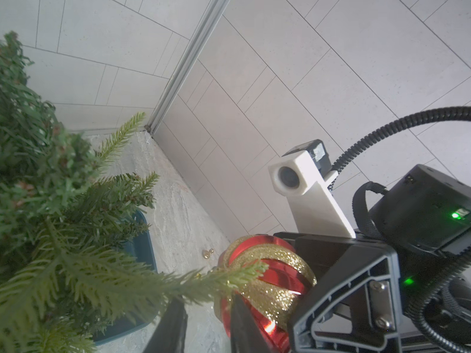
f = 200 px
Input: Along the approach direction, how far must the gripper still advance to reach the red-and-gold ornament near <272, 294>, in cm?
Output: 2 cm forward.
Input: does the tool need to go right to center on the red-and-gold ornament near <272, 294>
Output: Yes
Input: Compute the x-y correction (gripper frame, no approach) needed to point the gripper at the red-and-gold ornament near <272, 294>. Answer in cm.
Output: 4 cm right, 2 cm down.
